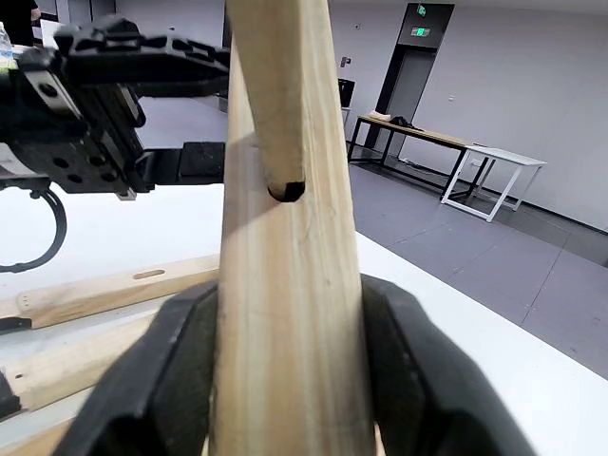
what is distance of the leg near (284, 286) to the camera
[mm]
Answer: 82 mm
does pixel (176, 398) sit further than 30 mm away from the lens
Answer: Yep
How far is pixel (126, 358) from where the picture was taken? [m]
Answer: 0.062 m
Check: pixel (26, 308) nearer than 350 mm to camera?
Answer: Yep
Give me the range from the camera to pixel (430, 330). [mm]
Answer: 65 mm
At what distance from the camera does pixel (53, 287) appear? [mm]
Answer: 267 mm
